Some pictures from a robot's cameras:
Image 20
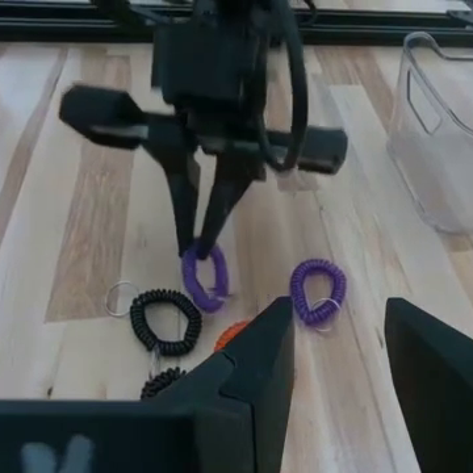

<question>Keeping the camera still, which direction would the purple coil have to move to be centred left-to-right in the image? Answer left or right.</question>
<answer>Left.</answer>
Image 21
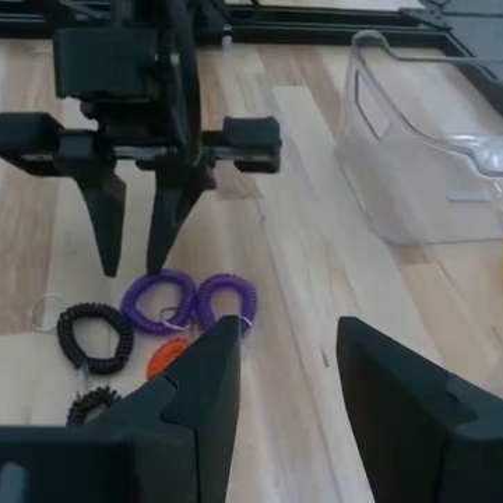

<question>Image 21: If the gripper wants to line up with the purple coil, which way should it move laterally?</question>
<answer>Left.</answer>
